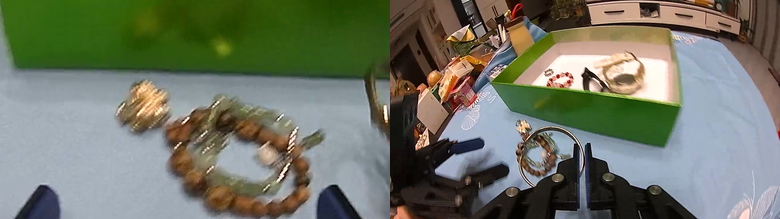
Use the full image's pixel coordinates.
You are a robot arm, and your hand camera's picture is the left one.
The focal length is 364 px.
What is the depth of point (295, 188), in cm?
16.3
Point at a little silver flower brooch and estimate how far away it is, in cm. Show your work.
Pixel: (143, 107)
Edges: (131, 131), (159, 88)
Span in the image = √((159 − 131)² + (131 − 88)²) = 51 px
Actual span ≈ 2.4 cm
Depth = focal length × actual span ÷ span in the image = 364 × 2.4 ÷ 51 = 17.1 cm
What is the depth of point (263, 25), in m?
0.175
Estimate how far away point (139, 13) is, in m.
0.161
